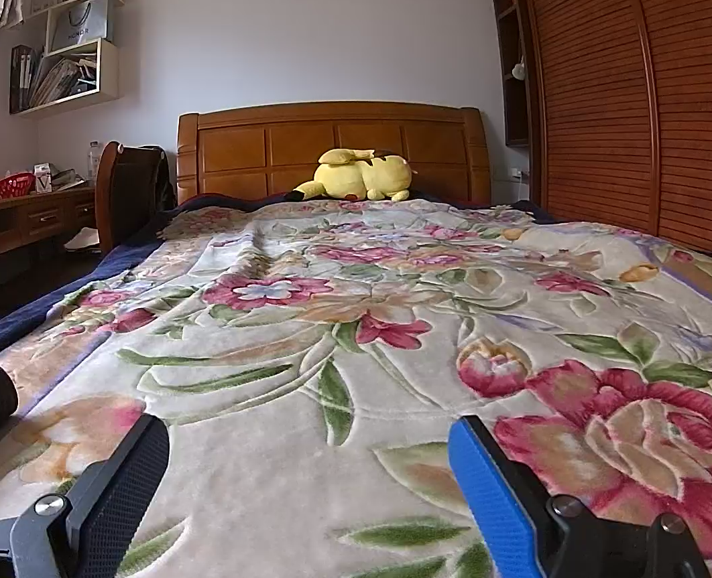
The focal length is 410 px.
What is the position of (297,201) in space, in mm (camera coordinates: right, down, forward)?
(-216, -329, 1529)

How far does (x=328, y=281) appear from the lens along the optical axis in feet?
2.329

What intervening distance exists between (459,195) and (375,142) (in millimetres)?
452

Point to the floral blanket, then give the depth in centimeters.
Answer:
[318,334], 48.0 centimeters

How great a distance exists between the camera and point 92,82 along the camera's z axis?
1.463 metres

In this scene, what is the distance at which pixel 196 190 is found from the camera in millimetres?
1717

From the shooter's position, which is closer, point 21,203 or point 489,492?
point 489,492

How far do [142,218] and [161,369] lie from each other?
1073 mm

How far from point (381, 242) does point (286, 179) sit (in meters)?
0.844

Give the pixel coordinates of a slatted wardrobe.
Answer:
[687,100]

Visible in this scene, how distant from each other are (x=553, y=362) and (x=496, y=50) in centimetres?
202.2

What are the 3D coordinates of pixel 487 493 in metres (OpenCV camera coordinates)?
(0.032, 0.047, 0.087)

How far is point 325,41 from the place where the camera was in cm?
173.5

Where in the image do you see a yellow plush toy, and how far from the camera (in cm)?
(359, 177), 157.0 cm

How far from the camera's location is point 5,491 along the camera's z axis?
0.185 meters

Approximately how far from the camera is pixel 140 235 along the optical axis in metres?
1.179

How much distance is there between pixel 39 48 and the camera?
4.422 feet

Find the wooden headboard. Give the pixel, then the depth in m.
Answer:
[329, 140], 1.769 m

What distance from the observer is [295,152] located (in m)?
1.755

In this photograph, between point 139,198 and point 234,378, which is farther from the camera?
point 139,198

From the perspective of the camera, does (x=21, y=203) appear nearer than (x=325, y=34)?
Yes
